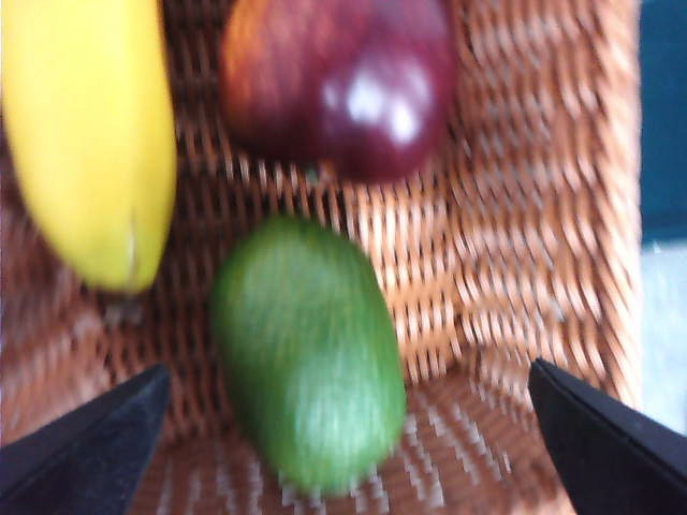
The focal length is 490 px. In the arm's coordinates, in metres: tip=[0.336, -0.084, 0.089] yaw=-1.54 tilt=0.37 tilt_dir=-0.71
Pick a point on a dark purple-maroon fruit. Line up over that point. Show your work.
Dark purple-maroon fruit: pixel (350, 82)
Where the gripper would land: (352, 371)
Gap right in the image ≈ -0.002 m
Gap up in the image ≈ 0.070 m
Image right, in the arm's axes = (cos(yaw), sin(yaw)) = (cos(-1.54), sin(-1.54)) = (0.031, -1.000)
Image up, in the arm's axes = (-sin(yaw), cos(yaw)) = (1.000, 0.031)
Move = gap right * image right + gap up * image up = -0.002 * (0.031, -1.000) + 0.070 * (1.000, 0.031) = (0.070, 0.004) m
Goal = tip + move = (0.336, -0.084) + (0.070, 0.004) = (0.406, -0.080) m
Length of the move = sqrt(0.070^2 + 0.004^2) = 0.070 m
Already lined up (within 0.02 m)? 0.070 >= 0.02, so no
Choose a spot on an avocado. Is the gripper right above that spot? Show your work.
Avocado: pixel (306, 355)
Where the gripper would land: (352, 371)
Gap right in the image ≈ -0.012 m
Gap up in the image ≈ 0.004 m
Image right, in the arm's axes = (cos(yaw), sin(yaw)) = (cos(-1.54), sin(-1.54)) = (0.031, -1.000)
Image up, in the arm's axes = (-sin(yaw), cos(yaw)) = (1.000, 0.031)
Move = gap right * image right + gap up * image up = -0.012 * (0.031, -1.000) + 0.004 * (1.000, 0.031) = (0.004, 0.012) m
Goal = tip + move = (0.336, -0.084) + (0.004, 0.012) = (0.340, -0.072) m
Length of the move = sqrt(0.004^2 + 0.012^2) = 0.013 m
Lined up (within 0.02 m)? 0.013 < 0.02, so yes
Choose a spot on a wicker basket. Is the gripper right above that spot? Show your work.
Wicker basket: pixel (515, 215)
Where the gripper would land: (352, 371)
Gap right in the image ≈ 0.062 m
Gap up in the image ≈ 0.040 m
Image right, in the arm's axes = (cos(yaw), sin(yaw)) = (cos(-1.54), sin(-1.54)) = (0.031, -1.000)
Image up, in the arm's axes = (-sin(yaw), cos(yaw)) = (1.000, 0.031)
Move = gap right * image right + gap up * image up = 0.062 * (0.031, -1.000) + 0.040 * (1.000, 0.031) = (0.042, -0.061) m
Goal = tip + move = (0.336, -0.084) + (0.042, -0.061) = (0.378, -0.145) m
Length of the move = sqrt(0.042^2 + (-0.061)^2) = 0.074 m
Lined up (within 0.02 m)? 0.074 >= 0.02, so no
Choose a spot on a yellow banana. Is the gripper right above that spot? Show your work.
Yellow banana: pixel (90, 138)
Where the gripper would land: (352, 371)
Gap right in the image ≈ -0.061 m
Gap up in the image ≈ 0.058 m
Image right, in the arm's axes = (cos(yaw), sin(yaw)) = (cos(-1.54), sin(-1.54)) = (0.031, -1.000)
Image up, in the arm's axes = (-sin(yaw), cos(yaw)) = (1.000, 0.031)
Move = gap right * image right + gap up * image up = -0.061 * (0.031, -1.000) + 0.058 * (1.000, 0.031) = (0.056, 0.063) m
Goal = tip + move = (0.336, -0.084) + (0.056, 0.063) = (0.392, -0.021) m
Length of the move = sqrt(0.056^2 + 0.063^2) = 0.084 m
Lined up (within 0.02 m)? 0.084 >= 0.02, so no
